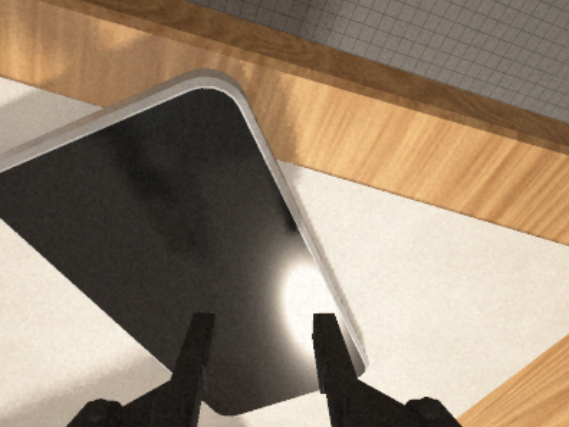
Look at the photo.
From where the picture was taken, the spot at pixel 273,66 is about 4.1 in away.
Seen from the camera, the phone at 180,233 lies at a depth of 4.9 in.
Between the spot at pixel 86,278 and the spot at pixel 528,210, the nearer to the camera turns out to be the spot at pixel 86,278.
The camera is separated from the spot at pixel 32,263 by 5.3 in.
With the spot at pixel 5,413 set to zero depth, the spot at pixel 556,410 sits at 3.2 in.
The range from the camera to the spot at pixel 229,242 is 5.1 in.
The distance of the phone at 180,233 from the spot at pixel 556,410 is about 10.5 in.
